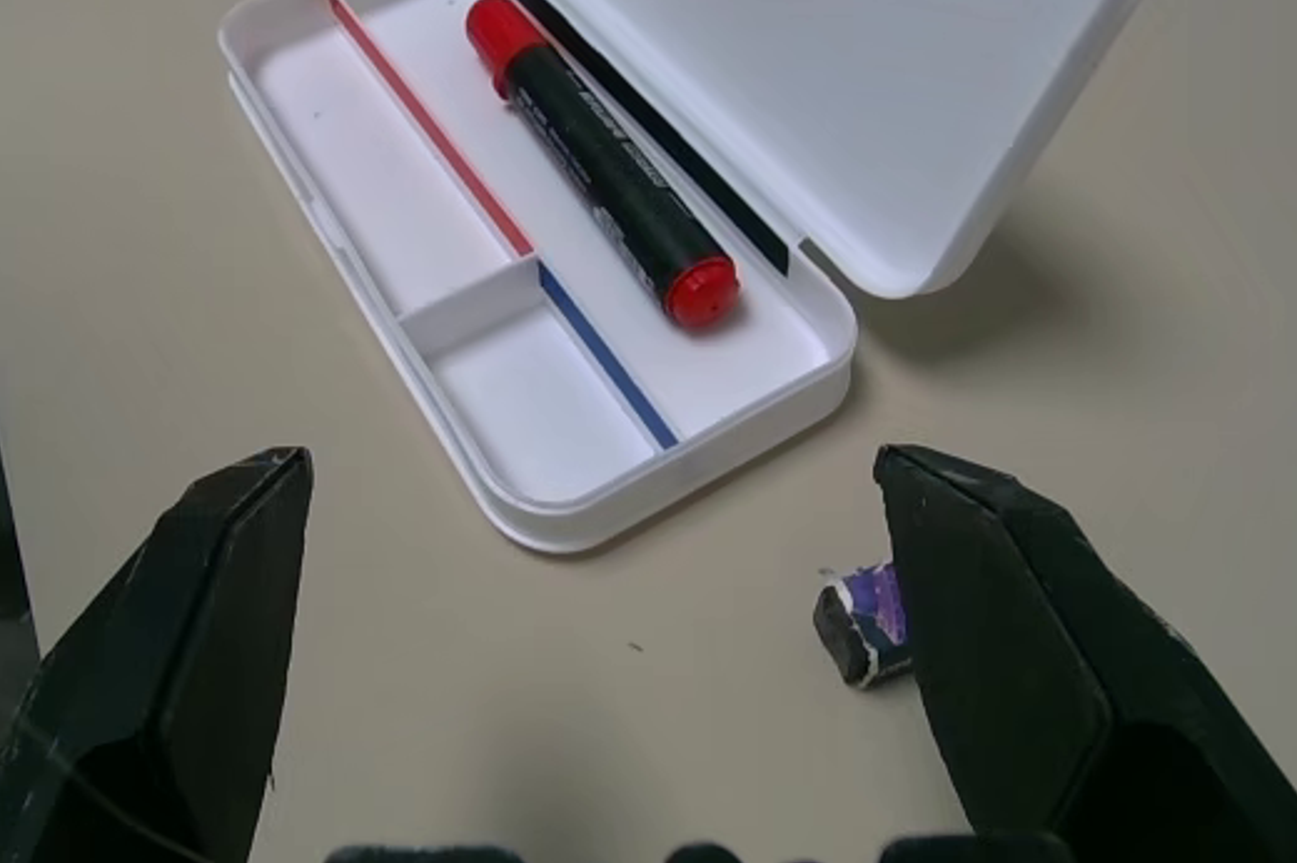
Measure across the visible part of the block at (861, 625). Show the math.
Actual span ≈ 1.8 cm
Edge pixels: (850, 574), (873, 682)
Apparent span = √((873 − 850)² + (682 − 574)²) = 110 px
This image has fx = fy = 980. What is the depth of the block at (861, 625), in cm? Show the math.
Distance from the camera = focal length × actual span ÷ apparent span = 980 × 1.8 ÷ 110 = 16.0 cm
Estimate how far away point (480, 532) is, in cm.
19.5
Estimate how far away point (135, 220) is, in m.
0.254
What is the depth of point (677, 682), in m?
0.174
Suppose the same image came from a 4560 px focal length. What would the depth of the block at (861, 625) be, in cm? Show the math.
Distance from the camera = focal length × actual span ÷ apparent span = 4560 × 1.8 ÷ 110 = 74.6 cm
